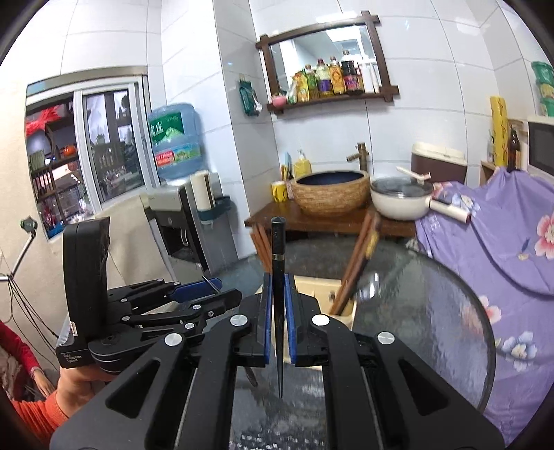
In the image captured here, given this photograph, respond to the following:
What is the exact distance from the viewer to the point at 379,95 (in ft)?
2.820

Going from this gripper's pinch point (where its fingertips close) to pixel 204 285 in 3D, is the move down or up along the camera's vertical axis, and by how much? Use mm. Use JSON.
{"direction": "down", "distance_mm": 29}

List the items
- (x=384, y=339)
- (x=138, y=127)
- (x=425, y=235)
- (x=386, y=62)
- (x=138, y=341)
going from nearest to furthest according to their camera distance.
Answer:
(x=384, y=339) < (x=138, y=341) < (x=425, y=235) < (x=386, y=62) < (x=138, y=127)

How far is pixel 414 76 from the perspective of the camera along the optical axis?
0.752 m

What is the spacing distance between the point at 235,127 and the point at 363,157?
0.678 m

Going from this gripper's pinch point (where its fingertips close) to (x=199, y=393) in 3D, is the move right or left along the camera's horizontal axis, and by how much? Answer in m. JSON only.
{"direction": "left", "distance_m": 0.023}

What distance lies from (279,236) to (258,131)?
1170mm

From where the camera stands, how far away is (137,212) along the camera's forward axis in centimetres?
101.5

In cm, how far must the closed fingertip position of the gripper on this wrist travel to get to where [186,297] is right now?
12.3

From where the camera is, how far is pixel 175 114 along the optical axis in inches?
33.19

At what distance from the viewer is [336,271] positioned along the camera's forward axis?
566mm

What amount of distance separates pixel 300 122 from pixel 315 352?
1305 millimetres

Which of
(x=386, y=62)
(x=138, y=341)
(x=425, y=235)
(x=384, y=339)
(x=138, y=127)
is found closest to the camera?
(x=384, y=339)

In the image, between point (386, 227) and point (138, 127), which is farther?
point (138, 127)

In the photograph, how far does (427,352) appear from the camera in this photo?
0.865ft

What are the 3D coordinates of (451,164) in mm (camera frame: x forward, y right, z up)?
(681, 778, 264)

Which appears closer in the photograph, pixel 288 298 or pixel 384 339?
pixel 384 339

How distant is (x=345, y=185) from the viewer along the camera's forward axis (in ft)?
2.702

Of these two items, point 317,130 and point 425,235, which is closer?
point 425,235

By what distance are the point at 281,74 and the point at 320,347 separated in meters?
1.420

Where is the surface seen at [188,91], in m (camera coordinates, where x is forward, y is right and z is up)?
(0.970, -0.501, 0.753)

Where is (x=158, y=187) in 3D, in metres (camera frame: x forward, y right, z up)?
(1.048, -0.662, 0.202)

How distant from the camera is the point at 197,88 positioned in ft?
3.073

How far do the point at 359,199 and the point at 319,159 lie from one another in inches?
18.24

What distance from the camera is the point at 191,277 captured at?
1.133 meters

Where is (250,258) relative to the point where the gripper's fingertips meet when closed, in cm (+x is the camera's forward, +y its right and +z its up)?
(58.9, -8.9, -8.2)

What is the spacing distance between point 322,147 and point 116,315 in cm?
126.0
